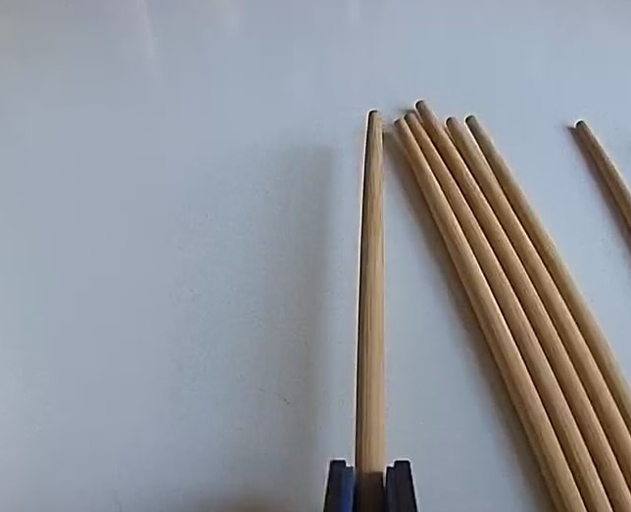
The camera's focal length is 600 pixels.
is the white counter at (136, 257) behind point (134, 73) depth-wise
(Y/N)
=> N
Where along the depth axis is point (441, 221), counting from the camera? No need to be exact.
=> 7 in
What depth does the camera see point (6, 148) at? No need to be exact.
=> 9 in
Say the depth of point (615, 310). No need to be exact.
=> 7 in
